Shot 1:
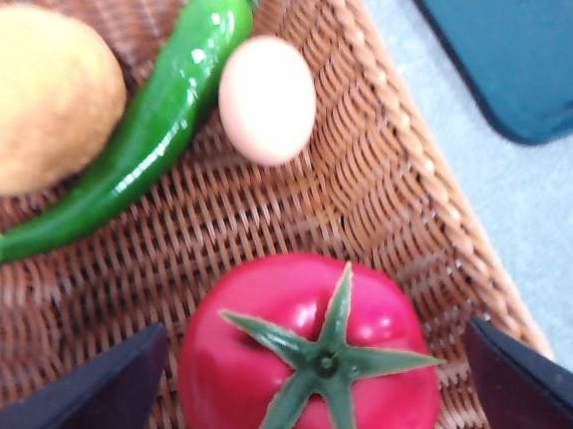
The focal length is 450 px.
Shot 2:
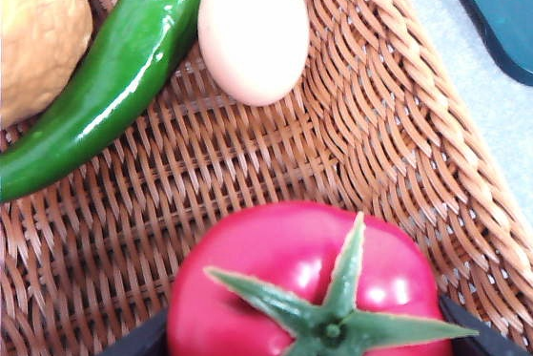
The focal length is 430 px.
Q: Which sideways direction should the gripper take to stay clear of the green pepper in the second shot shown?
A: right
